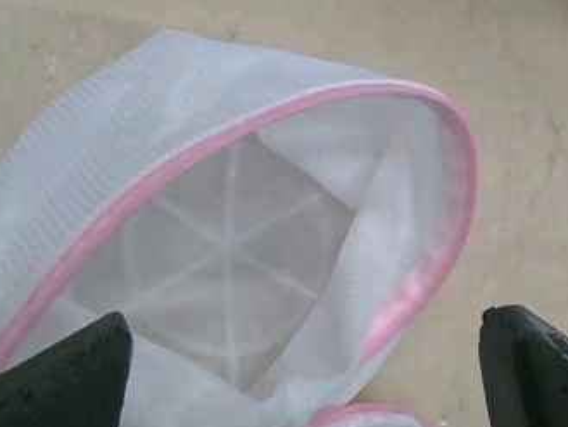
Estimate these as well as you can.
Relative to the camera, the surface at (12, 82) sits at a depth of 28.9 cm.
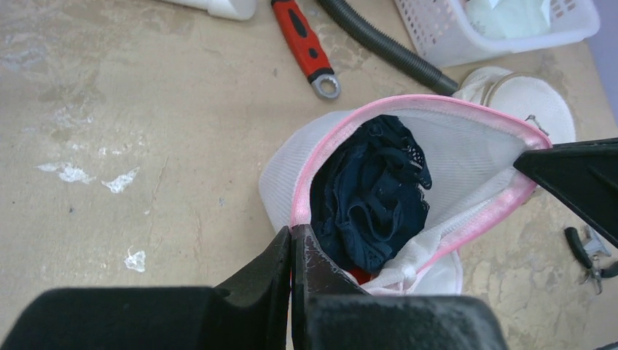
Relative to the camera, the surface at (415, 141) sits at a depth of 22.4 cm.
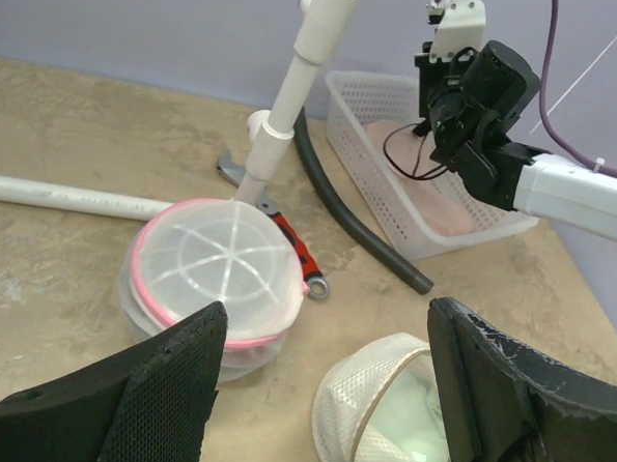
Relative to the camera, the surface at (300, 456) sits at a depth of 43.6 cm.
